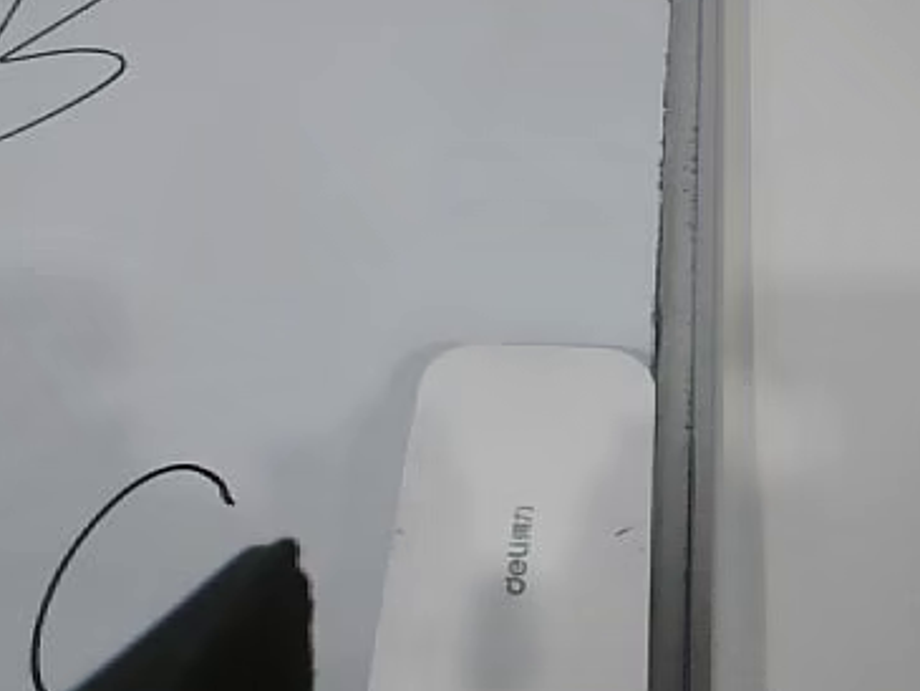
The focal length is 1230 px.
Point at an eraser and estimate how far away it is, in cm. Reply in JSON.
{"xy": [510, 609], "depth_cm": 28.4}
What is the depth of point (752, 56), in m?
0.45
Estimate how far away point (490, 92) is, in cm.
42.7
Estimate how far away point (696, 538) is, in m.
0.34
